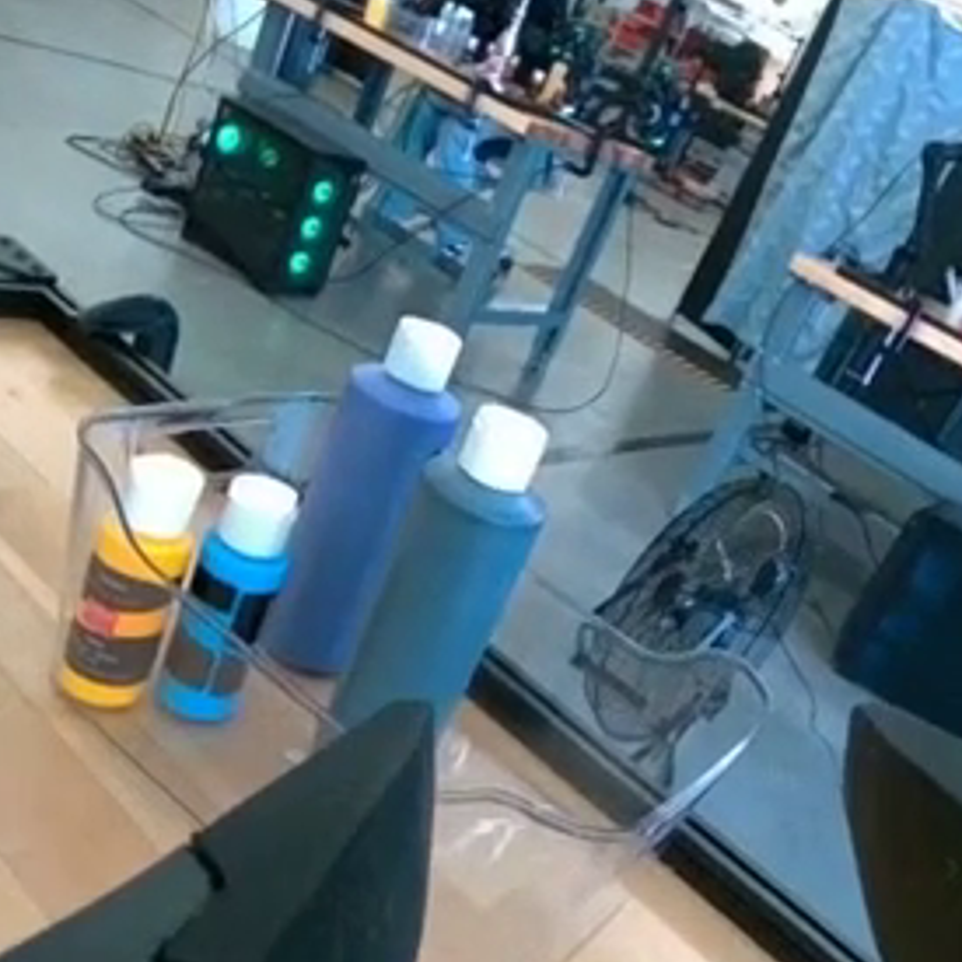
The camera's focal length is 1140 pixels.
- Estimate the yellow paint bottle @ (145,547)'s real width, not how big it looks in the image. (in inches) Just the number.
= 1.2
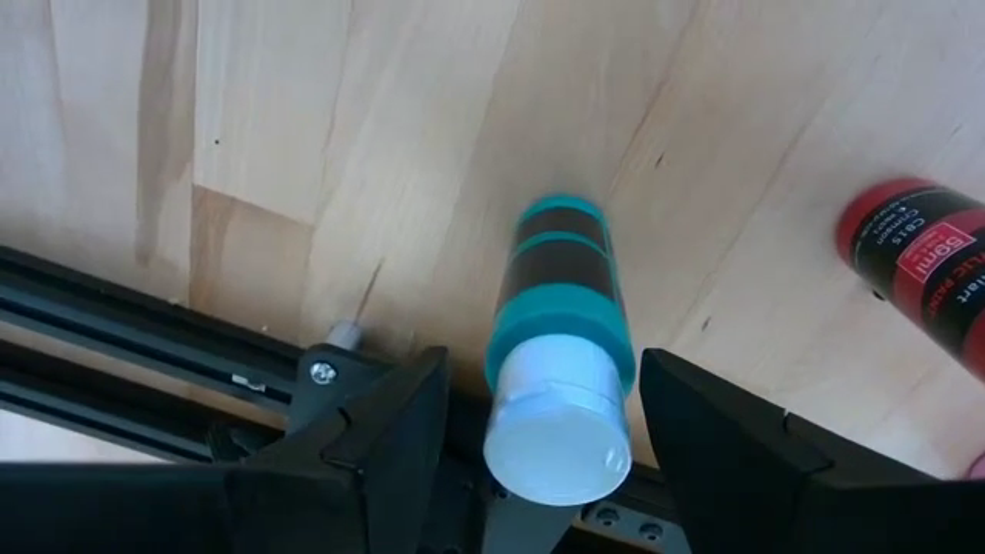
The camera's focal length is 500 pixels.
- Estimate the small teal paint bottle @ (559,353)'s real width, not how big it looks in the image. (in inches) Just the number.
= 1.2
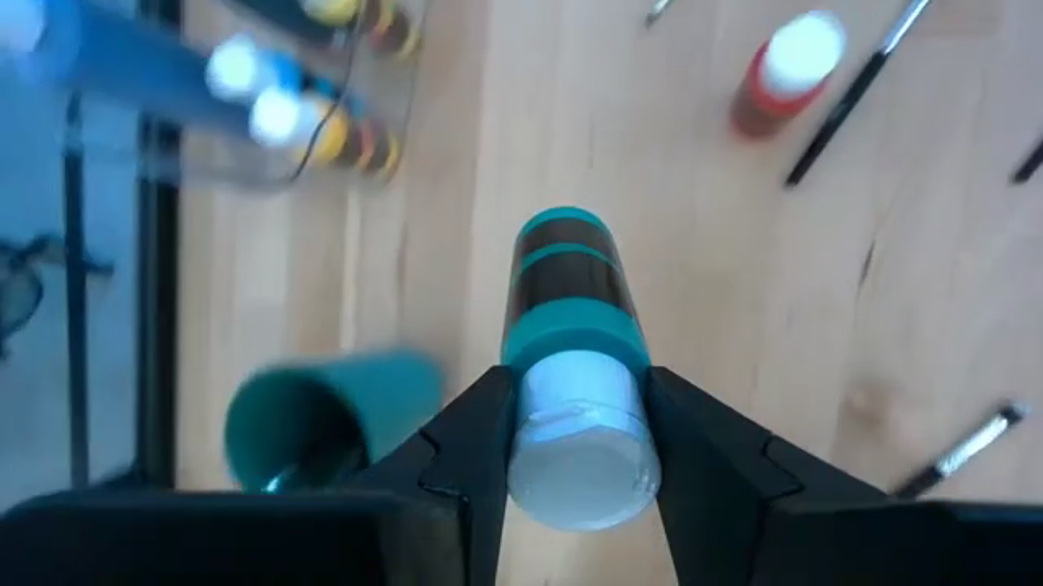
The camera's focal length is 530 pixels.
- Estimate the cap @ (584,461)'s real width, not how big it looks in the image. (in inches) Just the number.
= 0.9
